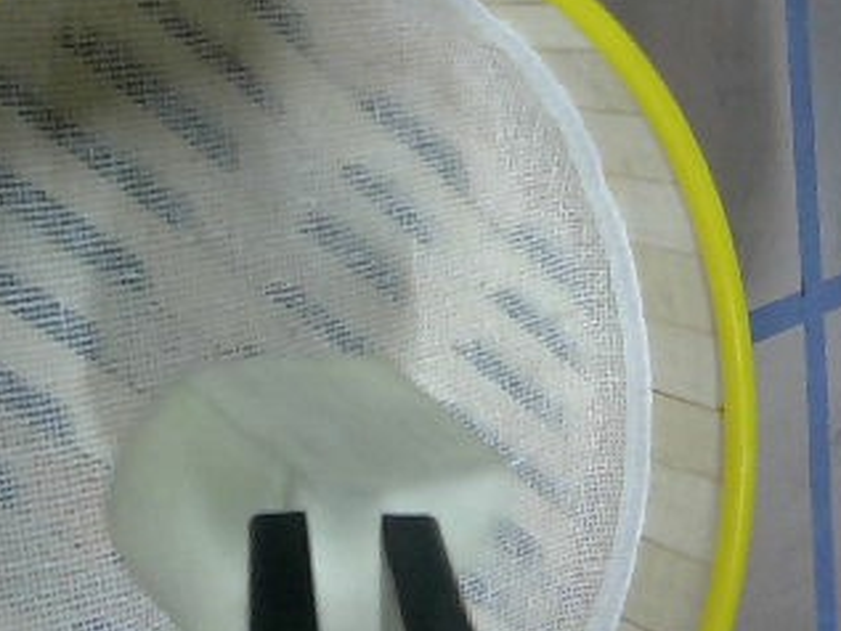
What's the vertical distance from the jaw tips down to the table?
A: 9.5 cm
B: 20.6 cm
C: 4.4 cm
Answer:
A
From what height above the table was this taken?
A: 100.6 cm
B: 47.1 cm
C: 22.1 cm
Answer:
C
